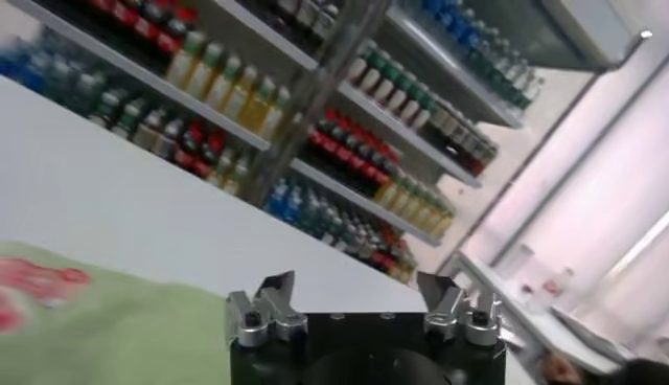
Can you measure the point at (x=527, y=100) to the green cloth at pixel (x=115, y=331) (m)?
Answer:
A straight line from the point at (x=527, y=100) to the green cloth at pixel (x=115, y=331) would be 1.84 meters long.
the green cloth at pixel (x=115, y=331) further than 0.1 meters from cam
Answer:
Yes
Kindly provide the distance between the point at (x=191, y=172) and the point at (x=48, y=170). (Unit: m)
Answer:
The vector from the point at (x=191, y=172) to the point at (x=48, y=170) has a length of 1.02 meters.
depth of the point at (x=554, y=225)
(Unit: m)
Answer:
Relative to the camera, the point at (x=554, y=225) sits at a depth of 2.63 meters.
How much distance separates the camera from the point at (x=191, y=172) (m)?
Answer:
The range from the camera to the point at (x=191, y=172) is 1.33 meters.
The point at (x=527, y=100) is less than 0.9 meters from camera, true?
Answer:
No
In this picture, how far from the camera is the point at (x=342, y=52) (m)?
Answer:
The camera sees the point at (x=342, y=52) at a depth of 1.21 meters.
